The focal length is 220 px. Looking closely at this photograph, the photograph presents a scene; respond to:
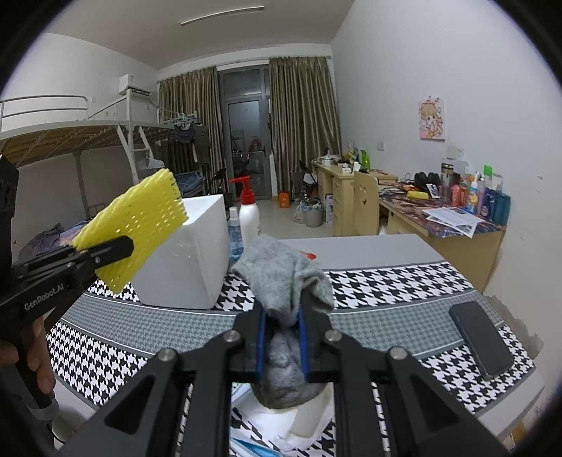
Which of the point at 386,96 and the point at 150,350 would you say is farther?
the point at 386,96

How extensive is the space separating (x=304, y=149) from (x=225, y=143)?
4.732 ft

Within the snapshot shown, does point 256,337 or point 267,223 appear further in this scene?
point 267,223

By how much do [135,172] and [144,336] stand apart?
180.2 cm

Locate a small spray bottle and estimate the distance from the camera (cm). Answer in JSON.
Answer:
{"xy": [234, 236], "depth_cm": 47.5}

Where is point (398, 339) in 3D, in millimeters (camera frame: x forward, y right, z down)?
(254, 170, 145)

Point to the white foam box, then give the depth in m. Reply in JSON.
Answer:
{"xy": [190, 257], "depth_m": 0.302}

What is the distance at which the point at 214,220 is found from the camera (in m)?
0.377

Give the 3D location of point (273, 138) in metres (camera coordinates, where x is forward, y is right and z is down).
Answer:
(3.470, -0.139, -1.761)

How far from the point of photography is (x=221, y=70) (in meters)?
2.956

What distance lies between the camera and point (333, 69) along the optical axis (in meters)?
2.922

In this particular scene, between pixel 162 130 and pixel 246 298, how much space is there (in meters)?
2.927

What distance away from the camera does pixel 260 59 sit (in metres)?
2.867

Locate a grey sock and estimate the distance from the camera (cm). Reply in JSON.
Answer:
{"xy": [281, 278], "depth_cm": 10.8}

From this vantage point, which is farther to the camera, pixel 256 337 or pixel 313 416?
pixel 313 416

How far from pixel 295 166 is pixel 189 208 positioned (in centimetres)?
344.0

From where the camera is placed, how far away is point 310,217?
262.2cm

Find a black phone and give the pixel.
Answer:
(481, 339)

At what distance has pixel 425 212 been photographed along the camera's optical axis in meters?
0.749

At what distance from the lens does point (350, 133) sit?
2.880 m

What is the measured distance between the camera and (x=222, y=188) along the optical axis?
3.449m
